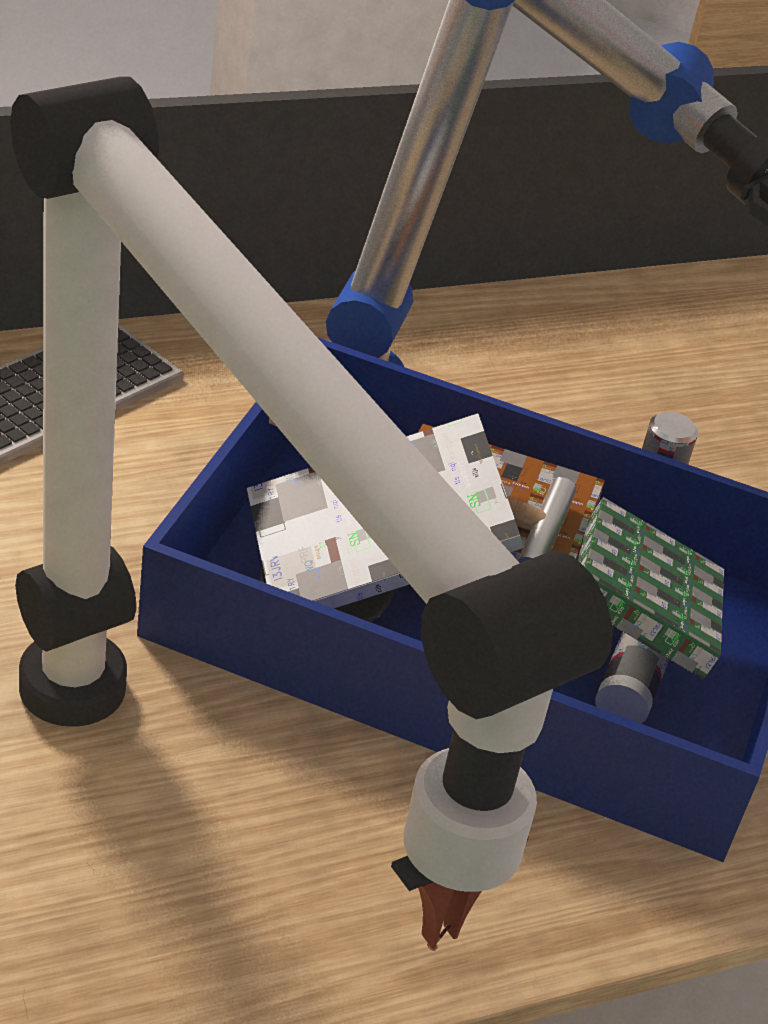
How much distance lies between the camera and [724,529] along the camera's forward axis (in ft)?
6.17

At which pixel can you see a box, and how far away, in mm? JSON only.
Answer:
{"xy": [656, 587], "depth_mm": 1654}

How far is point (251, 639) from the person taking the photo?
5.481 feet

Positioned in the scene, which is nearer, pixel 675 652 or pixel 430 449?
pixel 675 652

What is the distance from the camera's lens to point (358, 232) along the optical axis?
2.24 metres

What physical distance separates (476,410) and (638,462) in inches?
7.23

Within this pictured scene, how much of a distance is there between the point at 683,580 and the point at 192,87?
9.990 feet

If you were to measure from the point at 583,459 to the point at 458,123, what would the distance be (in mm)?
379

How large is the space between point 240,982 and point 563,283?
1168mm

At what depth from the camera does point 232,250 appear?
1186 mm

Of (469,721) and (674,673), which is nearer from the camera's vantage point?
(469,721)

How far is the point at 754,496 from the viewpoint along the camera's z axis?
6.046ft

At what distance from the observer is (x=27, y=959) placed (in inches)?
56.52

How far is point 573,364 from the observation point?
7.165ft

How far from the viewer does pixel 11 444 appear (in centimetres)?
189.8

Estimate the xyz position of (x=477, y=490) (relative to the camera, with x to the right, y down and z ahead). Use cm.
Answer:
(9.2, -2.1, 173.5)

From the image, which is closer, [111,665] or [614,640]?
[111,665]

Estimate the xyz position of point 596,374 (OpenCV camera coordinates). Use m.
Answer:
(0.263, -0.170, 2.175)
